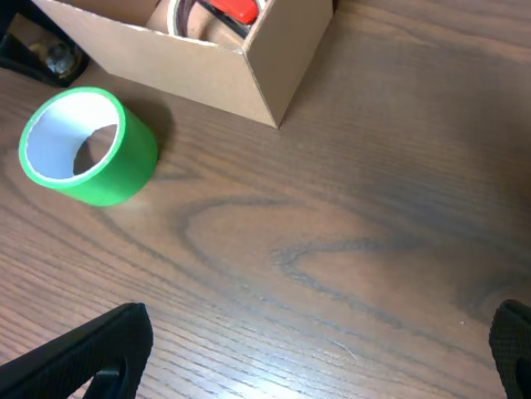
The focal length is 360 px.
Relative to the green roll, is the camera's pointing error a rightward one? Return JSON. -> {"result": "yes"}
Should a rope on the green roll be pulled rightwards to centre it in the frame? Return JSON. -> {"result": "yes"}
